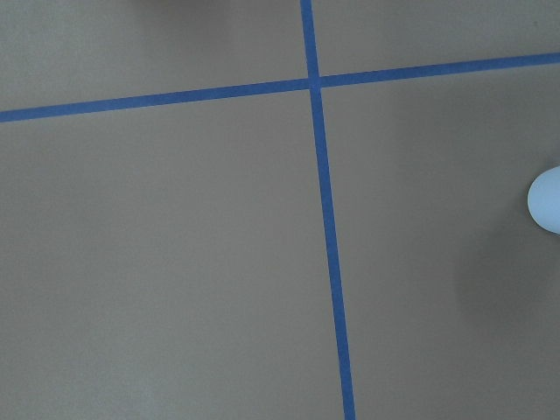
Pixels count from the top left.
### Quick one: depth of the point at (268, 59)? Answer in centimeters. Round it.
37 cm

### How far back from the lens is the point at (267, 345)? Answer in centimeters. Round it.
37 cm

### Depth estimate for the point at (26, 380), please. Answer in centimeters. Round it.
37 cm

